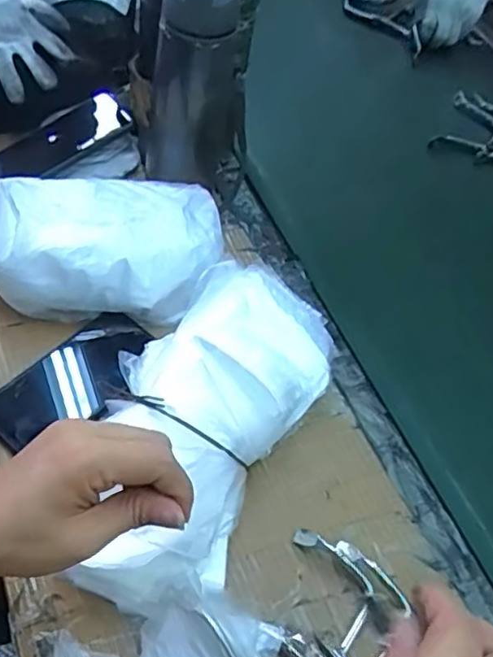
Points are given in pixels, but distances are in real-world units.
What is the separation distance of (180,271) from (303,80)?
452 mm

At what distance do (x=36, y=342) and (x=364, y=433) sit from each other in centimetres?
30.6

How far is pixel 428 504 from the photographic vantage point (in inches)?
20.43

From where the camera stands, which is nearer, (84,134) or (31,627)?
(31,627)

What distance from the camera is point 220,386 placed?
471mm

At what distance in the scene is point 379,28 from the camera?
3.335 feet

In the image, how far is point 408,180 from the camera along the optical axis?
0.819 metres

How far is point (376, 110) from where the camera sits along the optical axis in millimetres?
889

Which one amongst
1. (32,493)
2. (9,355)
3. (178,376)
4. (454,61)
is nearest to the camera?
(32,493)

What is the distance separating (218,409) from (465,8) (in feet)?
2.540

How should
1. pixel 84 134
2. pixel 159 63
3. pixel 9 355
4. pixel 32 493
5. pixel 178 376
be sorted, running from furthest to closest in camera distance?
pixel 84 134, pixel 159 63, pixel 9 355, pixel 178 376, pixel 32 493

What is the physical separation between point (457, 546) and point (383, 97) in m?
0.635

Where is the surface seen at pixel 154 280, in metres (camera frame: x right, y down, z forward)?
(-0.086, -0.043, 0.563)

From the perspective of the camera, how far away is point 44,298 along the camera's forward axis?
540 millimetres

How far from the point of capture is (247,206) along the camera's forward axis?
0.719 m

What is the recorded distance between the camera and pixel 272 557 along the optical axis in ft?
1.531

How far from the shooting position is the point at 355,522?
0.499 m

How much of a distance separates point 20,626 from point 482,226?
666 millimetres

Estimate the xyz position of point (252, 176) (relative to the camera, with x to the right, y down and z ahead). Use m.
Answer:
(0.004, -0.181, 0.780)

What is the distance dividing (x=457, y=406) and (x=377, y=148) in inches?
14.07

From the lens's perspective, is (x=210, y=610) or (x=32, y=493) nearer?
(x=32, y=493)

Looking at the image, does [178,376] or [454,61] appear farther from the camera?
[454,61]

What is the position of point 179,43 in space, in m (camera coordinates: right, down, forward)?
(-0.062, -0.247, 0.570)
